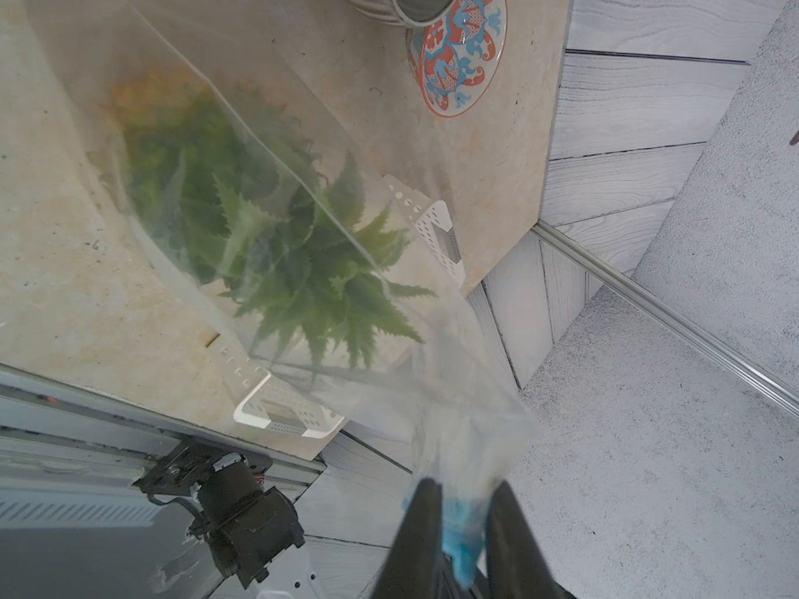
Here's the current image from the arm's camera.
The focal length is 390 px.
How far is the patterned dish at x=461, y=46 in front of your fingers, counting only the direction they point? 37.7 cm
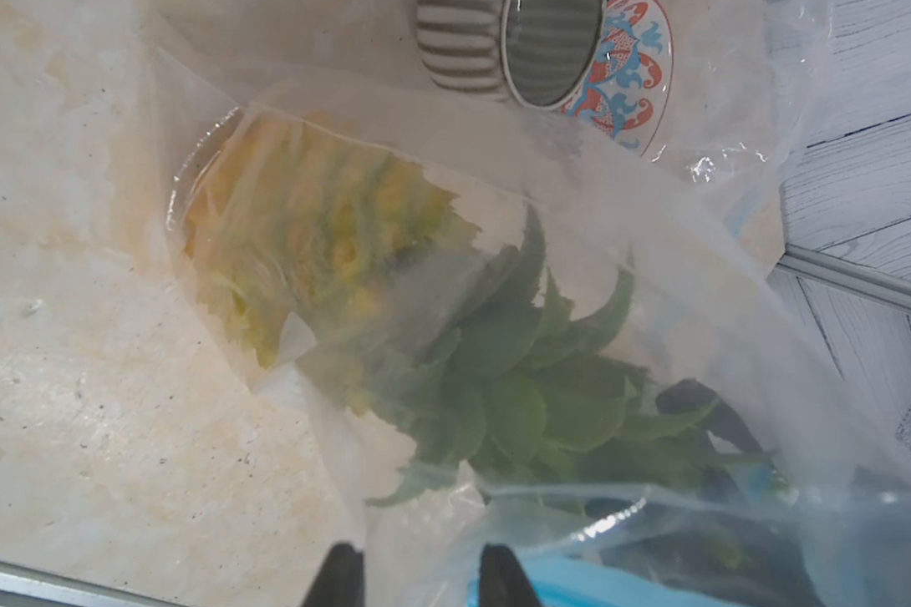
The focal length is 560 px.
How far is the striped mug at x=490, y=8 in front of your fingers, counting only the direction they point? 23.1 cm
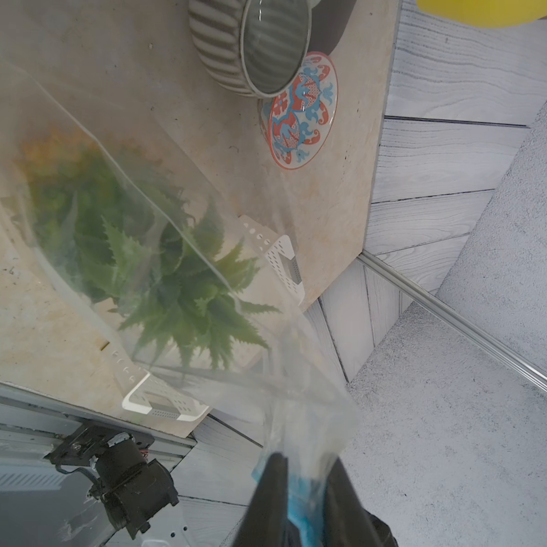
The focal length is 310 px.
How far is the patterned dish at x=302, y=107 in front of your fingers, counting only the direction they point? 37.1 cm
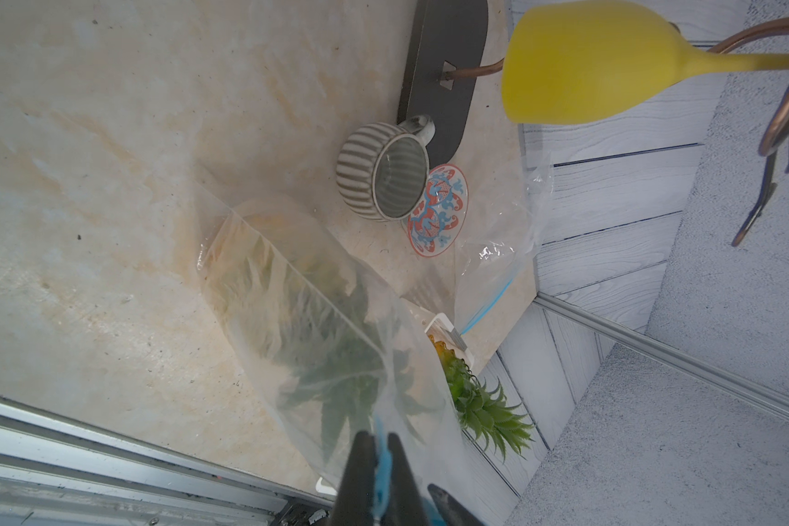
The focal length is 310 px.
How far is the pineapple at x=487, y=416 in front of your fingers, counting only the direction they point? 24.9 cm
